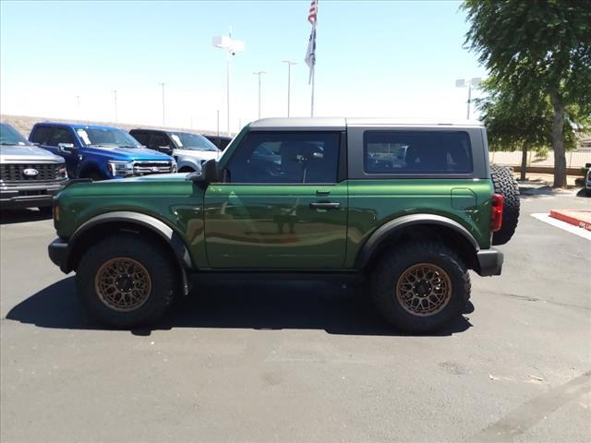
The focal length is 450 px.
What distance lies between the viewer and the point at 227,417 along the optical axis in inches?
106

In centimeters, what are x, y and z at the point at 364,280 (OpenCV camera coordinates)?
(62, 53, 402)

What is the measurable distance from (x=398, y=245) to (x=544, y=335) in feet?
4.94

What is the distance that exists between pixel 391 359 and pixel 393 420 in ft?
2.55

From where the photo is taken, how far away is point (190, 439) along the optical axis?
8.20ft

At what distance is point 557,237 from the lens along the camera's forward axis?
7.96 meters

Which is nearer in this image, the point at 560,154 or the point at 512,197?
the point at 512,197

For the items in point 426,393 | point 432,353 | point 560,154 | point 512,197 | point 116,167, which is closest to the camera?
point 426,393

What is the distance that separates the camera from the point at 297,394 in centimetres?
296

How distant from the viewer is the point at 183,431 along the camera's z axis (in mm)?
2566

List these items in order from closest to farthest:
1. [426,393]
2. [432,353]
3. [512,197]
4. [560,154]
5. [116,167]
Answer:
[426,393], [432,353], [512,197], [116,167], [560,154]

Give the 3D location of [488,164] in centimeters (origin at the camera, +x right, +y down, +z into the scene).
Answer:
(166, -49, 386)

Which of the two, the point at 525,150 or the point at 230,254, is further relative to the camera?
the point at 525,150

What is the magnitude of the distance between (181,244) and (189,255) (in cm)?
13

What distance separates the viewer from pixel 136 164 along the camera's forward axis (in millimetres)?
9695

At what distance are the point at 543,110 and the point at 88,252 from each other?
70.4ft

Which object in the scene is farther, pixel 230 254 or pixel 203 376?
pixel 230 254

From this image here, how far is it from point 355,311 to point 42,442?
9.29ft

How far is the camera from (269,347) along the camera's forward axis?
143 inches

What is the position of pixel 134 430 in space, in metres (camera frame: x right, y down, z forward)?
(-0.92, 1.20, 2.57)

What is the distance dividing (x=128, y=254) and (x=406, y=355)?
8.03 ft

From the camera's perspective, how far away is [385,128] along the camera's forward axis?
387 cm

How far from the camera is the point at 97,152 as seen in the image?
32.3 feet
